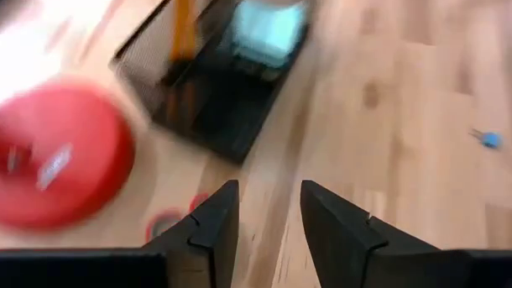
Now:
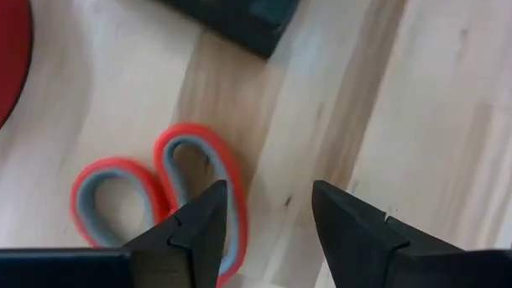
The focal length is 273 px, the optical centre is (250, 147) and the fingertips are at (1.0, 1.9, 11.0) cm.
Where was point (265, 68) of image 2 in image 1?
[239, 172]
